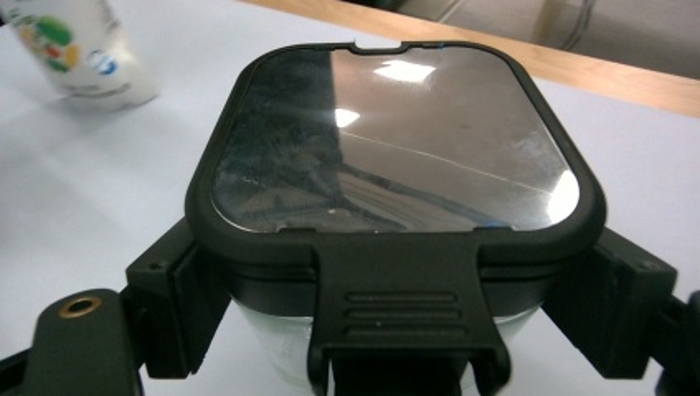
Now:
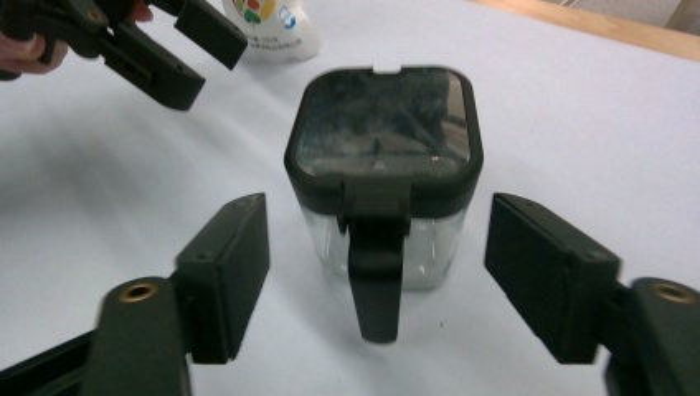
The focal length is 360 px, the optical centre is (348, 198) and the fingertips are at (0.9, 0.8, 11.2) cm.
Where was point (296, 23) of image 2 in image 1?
[118, 67]
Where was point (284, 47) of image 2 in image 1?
[110, 94]
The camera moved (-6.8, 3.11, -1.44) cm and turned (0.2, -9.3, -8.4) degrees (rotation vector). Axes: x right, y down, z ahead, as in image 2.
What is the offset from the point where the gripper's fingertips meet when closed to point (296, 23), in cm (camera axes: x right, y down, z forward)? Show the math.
Same point in image 1: (118, 67)
Lens distortion: small
With the camera's turn undone = (118, 67) rotated by (-0.2, 9.3, 8.4) degrees = (212, 53)
Parallax in x = 212 - 296 = -84 px
Pixels from centre = 212 - 348 = -136 px
Depth = (focal length * move right - pixels from centre * move ahead) / parallax = (360 * (-6.8) - (-136) * (-1.44)) / (-84) = (-2448 - 195.84) / (-84) = -2643.84 / (-84) = 31.5 cm
Right of the camera: about -4.6 cm
Down from the camera: about -15.5 cm
From the fingertips = (right, down, depth) - fingertips = (-4.6, -15.5, 31.5) - (0.9, 0.8, 11.2) = (-5.5, -16.3, 20.3) cm
Would the fingertips close on that exact spot? no
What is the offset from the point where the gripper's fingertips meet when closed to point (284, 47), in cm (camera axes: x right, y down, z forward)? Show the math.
Same point in image 1: (110, 94)
Lens distortion: small
With the camera's turn undone = (110, 94) rotated by (-0.2, 9.3, 8.4) degrees = (202, 77)
Parallax in x = 202 - 284 = -82 px
Pixels from centre = 202 - 348 = -146 px
Depth = (focal length * move right - pixels from centre * move ahead) / parallax = (360 * (-6.8) - (-146) * (-1.44)) / (-82) = (-2448 - 210.24) / (-82) = -2658.24 / (-82) = 32.4 cm
Right of the camera: about -5.8 cm
Down from the camera: about -13.8 cm
From the fingertips = (right, down, depth) - fingertips = (-5.8, -13.8, 32.4) - (0.9, 0.8, 11.2) = (-6.7, -14.6, 21.2) cm
Would the fingertips close on that exact spot? no
